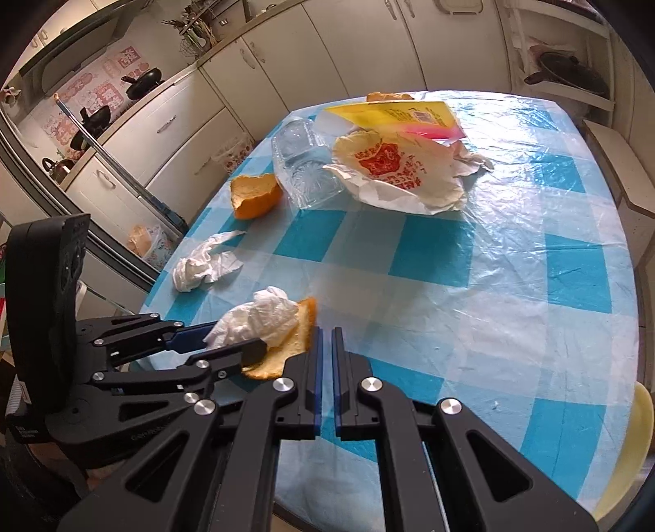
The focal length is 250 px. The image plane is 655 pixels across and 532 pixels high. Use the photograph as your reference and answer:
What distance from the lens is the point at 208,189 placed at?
48.91 inches

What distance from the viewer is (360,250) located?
0.609 feet

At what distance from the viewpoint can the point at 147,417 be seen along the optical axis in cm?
6.7

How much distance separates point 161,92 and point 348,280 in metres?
1.418

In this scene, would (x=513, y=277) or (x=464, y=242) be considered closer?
(x=513, y=277)

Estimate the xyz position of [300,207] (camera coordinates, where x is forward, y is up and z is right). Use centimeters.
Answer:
(23.9, 6.6, -2.6)

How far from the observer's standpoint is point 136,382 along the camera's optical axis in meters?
0.084

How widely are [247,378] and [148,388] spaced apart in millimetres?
84

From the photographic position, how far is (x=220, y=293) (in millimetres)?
224

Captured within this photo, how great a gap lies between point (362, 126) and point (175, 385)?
261 millimetres

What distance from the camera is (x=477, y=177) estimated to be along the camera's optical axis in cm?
17.7

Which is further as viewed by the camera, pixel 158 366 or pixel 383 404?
pixel 158 366

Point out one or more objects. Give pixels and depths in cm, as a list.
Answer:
- peel [287,348]: 15.5 cm

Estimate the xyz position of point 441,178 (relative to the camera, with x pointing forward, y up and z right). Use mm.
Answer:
(164, 72, 84)

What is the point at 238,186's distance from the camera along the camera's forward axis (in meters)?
0.281

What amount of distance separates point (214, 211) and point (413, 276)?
28.5cm

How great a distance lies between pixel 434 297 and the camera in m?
0.144

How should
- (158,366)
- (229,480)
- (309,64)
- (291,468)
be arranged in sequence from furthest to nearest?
(309,64)
(158,366)
(291,468)
(229,480)
